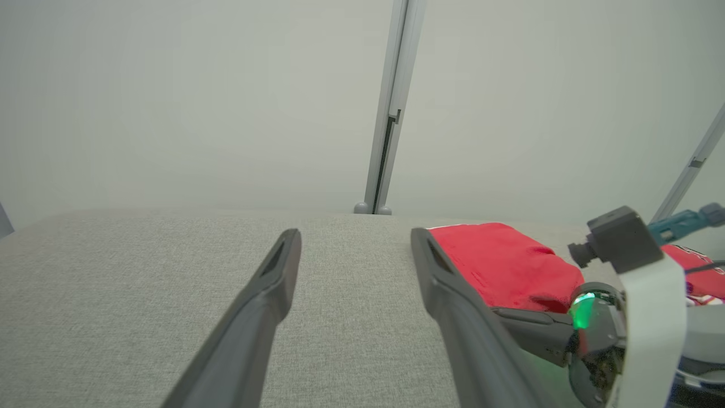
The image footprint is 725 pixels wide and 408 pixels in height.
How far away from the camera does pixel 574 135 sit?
0.78 meters

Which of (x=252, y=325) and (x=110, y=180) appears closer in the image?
(x=252, y=325)

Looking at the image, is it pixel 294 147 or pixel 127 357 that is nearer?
pixel 127 357

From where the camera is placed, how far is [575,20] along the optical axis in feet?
2.09

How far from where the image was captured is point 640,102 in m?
0.76

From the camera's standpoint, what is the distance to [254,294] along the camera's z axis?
7.4 centimetres

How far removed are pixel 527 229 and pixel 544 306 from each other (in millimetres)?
282

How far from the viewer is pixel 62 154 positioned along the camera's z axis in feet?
2.07

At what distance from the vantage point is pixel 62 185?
0.67 metres

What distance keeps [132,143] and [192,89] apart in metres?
0.20

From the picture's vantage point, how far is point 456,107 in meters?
0.70

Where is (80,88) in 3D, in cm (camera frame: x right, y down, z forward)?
(-61.9, -28.0, 57.4)

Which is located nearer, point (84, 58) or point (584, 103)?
point (84, 58)

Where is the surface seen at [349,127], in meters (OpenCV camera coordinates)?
(-0.037, -0.225, 0.705)

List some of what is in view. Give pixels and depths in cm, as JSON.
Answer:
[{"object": "garment", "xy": [504, 260], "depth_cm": 30.1}]

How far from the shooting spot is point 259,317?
70mm

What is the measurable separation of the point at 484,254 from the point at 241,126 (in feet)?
2.02

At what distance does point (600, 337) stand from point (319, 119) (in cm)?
65.8
